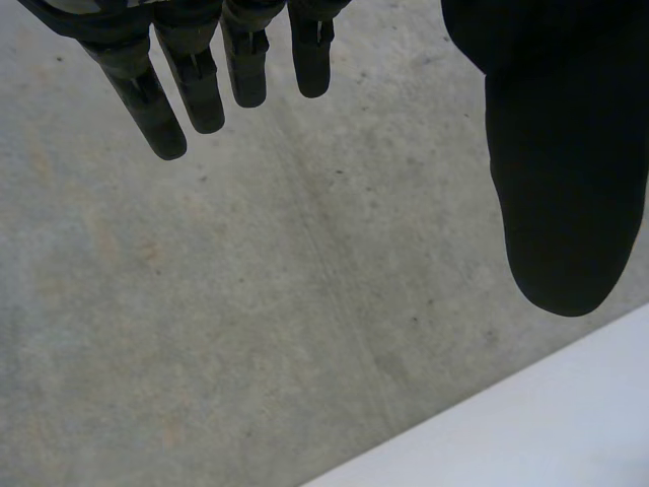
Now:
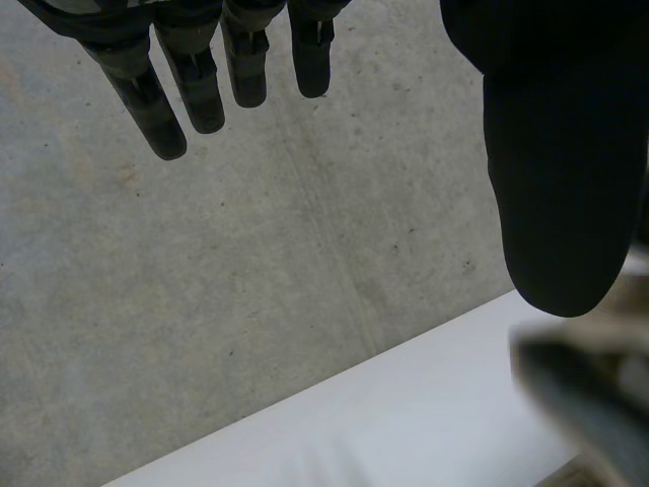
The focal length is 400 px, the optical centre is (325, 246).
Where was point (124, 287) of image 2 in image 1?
[142, 367]
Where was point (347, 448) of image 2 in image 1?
out of view
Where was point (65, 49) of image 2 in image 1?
[95, 136]
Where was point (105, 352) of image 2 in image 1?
[121, 435]
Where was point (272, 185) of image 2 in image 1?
[290, 260]
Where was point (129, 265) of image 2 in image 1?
[148, 344]
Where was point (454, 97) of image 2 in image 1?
[467, 169]
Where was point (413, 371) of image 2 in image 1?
[439, 457]
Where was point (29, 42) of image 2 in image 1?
[65, 132]
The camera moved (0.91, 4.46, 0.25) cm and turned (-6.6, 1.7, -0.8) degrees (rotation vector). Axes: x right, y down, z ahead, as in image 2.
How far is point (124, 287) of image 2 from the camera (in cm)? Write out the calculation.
Same point in image 1: (142, 367)
Lens distortion: small
Corrected for the turn = (142, 367) rotated by (6.6, -1.7, 0.8) degrees = (131, 317)
Shift in y = 317 - 287 = 30 px
Pixels from centre = 317 - 246 = 71 px
Depth = (focal length * move down - pixels from centre * move ahead) / shift = (400 * 4.46 - 71 * 0.25) / 30 = (1784 - 17.75) / 30 = 1766.25 / 30 = 58.9 cm
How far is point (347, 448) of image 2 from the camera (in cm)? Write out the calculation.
Same point in image 1: out of view, so can't triangulate
Estimated depth: about 43.9 cm
